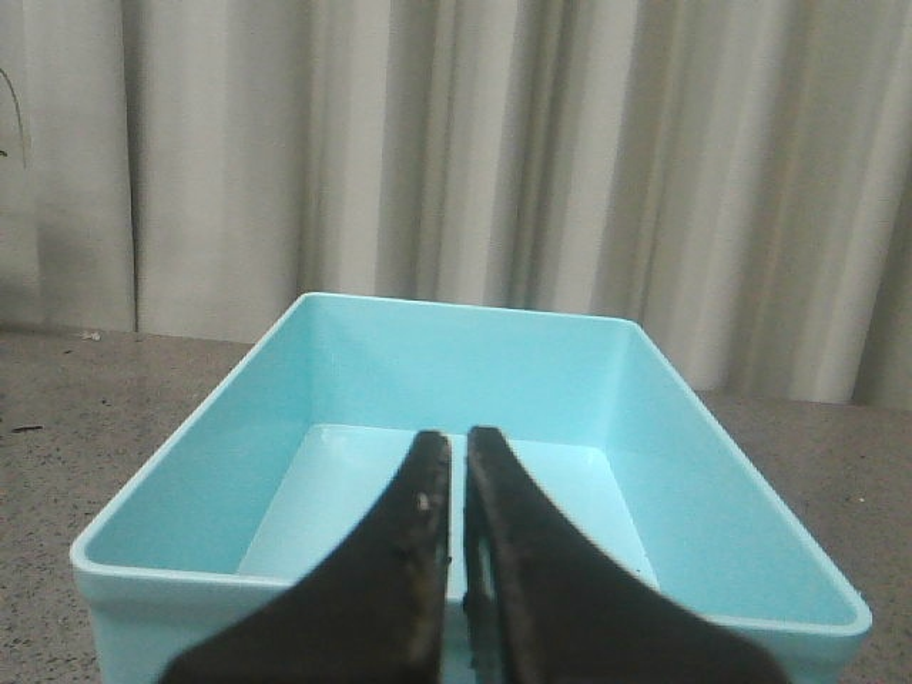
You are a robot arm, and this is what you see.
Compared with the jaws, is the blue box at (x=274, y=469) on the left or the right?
Left, I think.
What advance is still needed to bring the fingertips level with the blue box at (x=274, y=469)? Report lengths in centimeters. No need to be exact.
About 26 cm.
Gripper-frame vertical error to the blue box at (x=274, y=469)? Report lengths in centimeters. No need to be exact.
It's 16 cm down.
